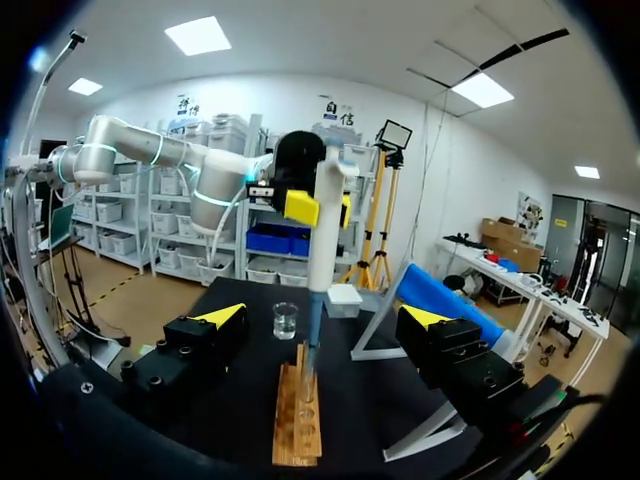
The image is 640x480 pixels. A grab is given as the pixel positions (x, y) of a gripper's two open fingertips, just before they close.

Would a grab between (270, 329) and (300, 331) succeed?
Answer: No

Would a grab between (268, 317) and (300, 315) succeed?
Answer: Yes

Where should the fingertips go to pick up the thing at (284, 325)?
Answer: [[269, 317], [300, 319]]

